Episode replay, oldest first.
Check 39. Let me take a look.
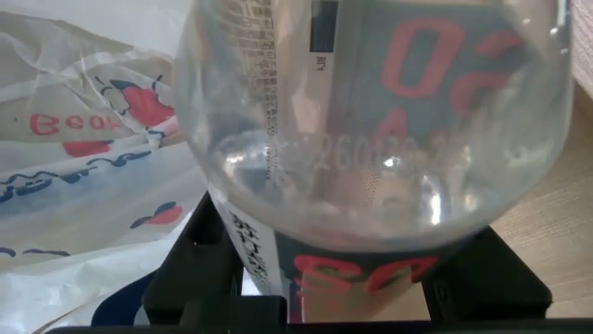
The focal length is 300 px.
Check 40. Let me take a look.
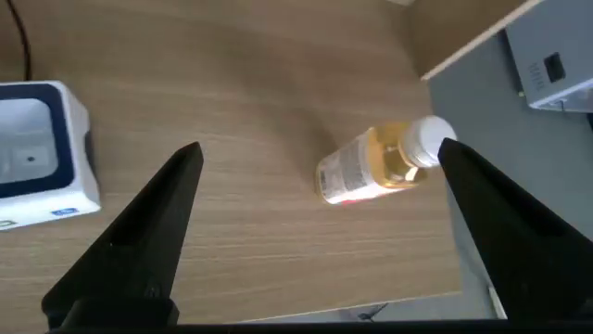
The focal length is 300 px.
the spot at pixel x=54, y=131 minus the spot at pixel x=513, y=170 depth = -154.0 cm
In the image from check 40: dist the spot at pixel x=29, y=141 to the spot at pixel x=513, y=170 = 215.5 cm
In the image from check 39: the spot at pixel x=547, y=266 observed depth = 29.5 cm
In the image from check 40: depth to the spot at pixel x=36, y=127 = 22.3 cm
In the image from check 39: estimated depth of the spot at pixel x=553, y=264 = 29.2 cm
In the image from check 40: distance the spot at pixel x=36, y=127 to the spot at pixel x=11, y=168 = 3.3 cm
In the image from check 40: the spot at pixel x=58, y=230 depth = 26.7 cm
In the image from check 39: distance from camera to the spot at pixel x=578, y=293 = 28.6 cm
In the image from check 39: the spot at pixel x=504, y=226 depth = 31.6 cm
